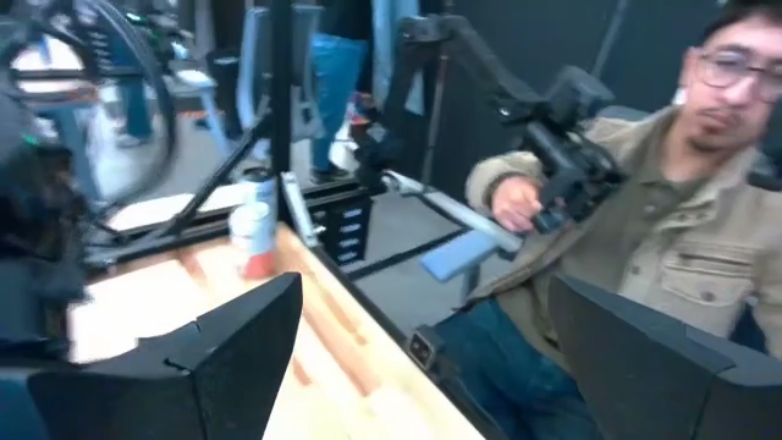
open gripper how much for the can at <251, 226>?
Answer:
6.6 centimeters
